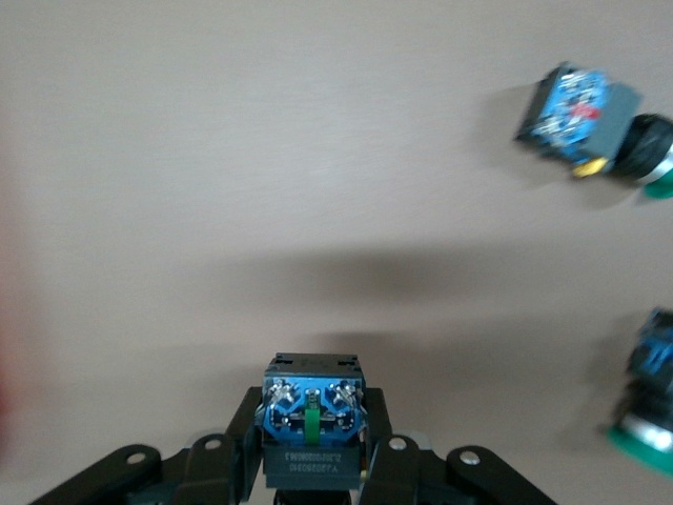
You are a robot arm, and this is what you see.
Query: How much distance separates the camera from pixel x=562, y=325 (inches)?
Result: about 8.7 inches
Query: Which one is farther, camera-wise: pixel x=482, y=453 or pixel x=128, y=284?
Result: pixel x=128, y=284
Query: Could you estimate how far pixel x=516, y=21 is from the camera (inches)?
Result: about 8.0 inches
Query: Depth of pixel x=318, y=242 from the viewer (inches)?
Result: about 8.6 inches
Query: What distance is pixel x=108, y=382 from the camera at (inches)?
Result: about 9.0 inches
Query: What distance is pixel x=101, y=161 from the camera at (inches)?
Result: about 8.4 inches
